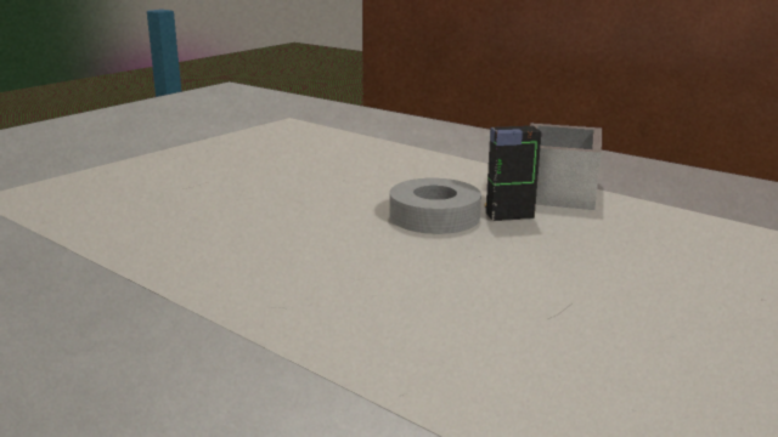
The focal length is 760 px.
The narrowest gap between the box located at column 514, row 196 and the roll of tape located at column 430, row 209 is 0.5 centimeters.
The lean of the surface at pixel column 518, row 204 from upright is 0 deg.
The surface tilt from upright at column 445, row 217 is 0 deg.
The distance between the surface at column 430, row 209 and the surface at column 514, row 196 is 6.7 centimeters.
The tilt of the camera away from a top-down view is 68 deg.
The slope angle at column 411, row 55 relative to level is 90 deg.
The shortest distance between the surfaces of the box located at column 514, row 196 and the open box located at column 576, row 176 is 1.6 centimeters.
